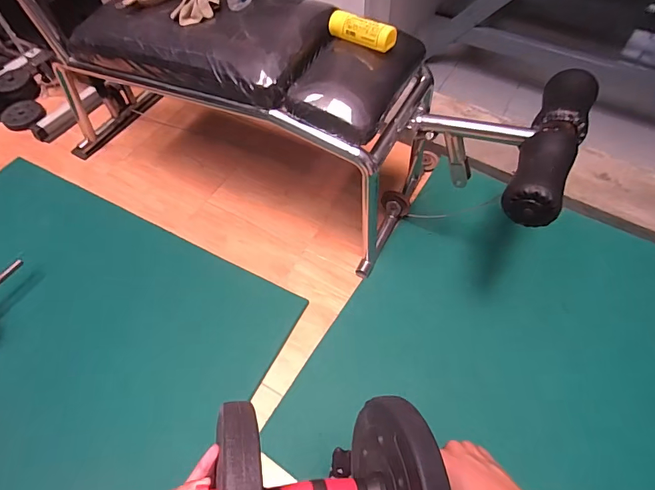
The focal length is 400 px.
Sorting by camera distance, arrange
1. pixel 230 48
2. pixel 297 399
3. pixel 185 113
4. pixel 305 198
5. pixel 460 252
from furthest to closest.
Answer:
pixel 185 113 > pixel 305 198 > pixel 460 252 > pixel 297 399 > pixel 230 48

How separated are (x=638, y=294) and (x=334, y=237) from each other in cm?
115.7

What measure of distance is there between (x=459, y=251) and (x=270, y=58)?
90.1 centimetres

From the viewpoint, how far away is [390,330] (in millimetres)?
1377

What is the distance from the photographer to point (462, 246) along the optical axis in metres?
1.451

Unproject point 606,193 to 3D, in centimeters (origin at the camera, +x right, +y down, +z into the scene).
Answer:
(104.3, -19.3, 152.2)

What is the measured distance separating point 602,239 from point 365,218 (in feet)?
3.238

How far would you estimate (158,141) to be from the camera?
188.6cm

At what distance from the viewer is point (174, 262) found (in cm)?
153.5

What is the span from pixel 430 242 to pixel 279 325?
0.611 meters

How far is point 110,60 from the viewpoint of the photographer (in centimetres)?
128.0

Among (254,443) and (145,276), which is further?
(145,276)

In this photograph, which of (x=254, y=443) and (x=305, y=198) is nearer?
(x=254, y=443)

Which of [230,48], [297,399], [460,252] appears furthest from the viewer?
[460,252]

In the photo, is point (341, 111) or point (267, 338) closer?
point (341, 111)

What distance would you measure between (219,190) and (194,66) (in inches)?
25.63

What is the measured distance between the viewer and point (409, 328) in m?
1.406

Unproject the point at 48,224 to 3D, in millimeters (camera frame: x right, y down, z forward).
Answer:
(-1098, -81, 1562)

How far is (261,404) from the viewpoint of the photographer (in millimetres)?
1255

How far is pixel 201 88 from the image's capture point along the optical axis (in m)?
1.174

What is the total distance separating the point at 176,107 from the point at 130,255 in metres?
0.837

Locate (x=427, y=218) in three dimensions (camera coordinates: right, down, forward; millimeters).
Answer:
(368, -99, 1495)

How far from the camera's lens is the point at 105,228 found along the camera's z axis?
1576 millimetres
